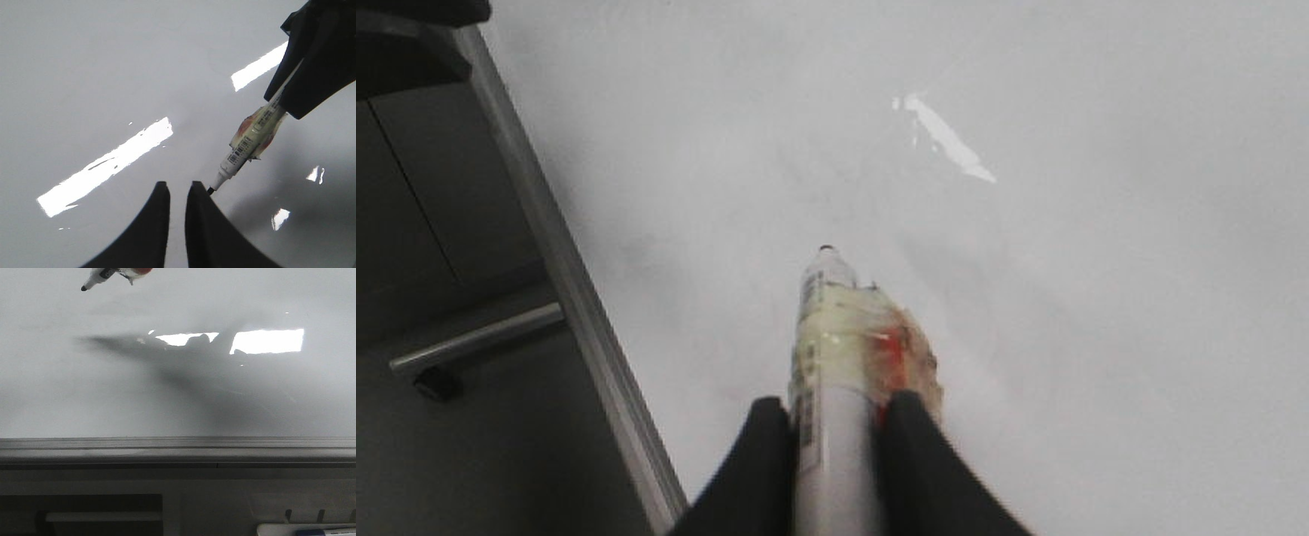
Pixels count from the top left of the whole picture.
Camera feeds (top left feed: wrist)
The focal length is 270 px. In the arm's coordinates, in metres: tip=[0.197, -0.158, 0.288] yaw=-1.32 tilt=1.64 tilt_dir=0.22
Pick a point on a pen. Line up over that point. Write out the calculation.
Pen: pixel (247, 145)
Going straight down, the gripper lands at: (177, 201)
Error right in the image ≈ 0.046 m
Error up in the image ≈ 0.091 m
Image right, in the arm's axes = (cos(yaw), sin(yaw)) = (cos(-1.32), sin(-1.32)) = (0.248, -0.969)
Image up, in the arm's axes = (-sin(yaw), cos(yaw)) = (0.969, 0.248)
Move = error right · image right + error up · image up = 0.046 · (0.248, -0.969) + 0.091 · (0.969, 0.248) = (0.100, -0.022) m
New position = tip + move = (0.197, -0.158) + (0.100, -0.022) = (0.297, -0.180) m
Length of the move = √(0.100² + (-0.022)²) = 0.102 m
Already lined up (within 0.02 m)? 0.102 ≥ 0.02, so no
